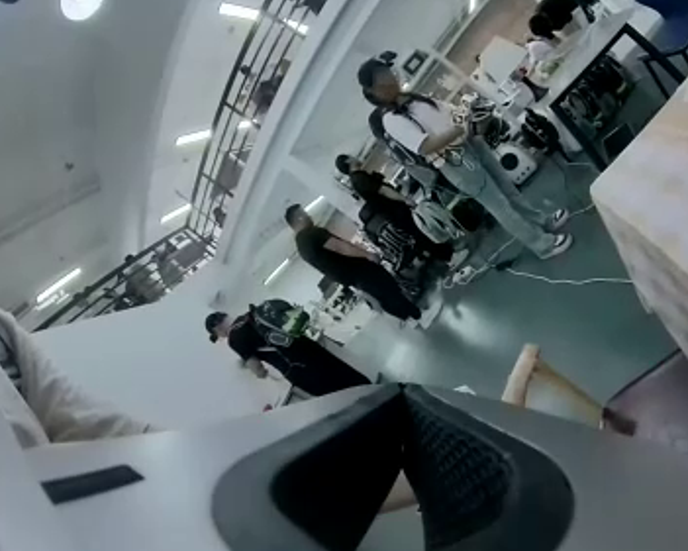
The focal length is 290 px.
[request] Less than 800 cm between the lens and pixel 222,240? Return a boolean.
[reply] true
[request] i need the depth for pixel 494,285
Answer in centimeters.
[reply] 197.9 cm
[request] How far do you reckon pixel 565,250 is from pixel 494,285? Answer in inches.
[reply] 25.0 in
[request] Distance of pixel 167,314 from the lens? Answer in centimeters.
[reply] 265.2 cm
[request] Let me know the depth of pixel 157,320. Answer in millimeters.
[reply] 2564 mm
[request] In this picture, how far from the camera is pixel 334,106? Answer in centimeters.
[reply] 339.1 cm
